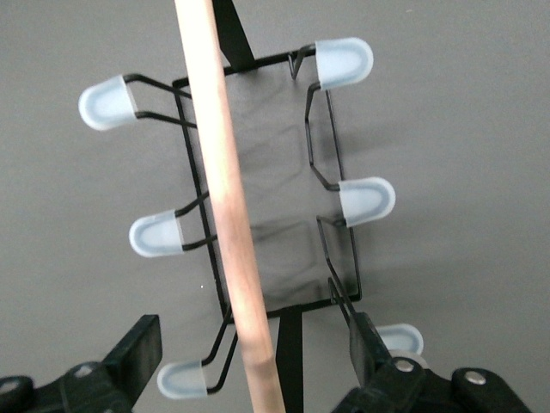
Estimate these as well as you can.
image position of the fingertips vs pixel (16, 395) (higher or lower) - higher
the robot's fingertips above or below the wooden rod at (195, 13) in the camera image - below
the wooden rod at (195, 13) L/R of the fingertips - left
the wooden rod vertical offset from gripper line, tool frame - 14cm up
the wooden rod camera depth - 12cm
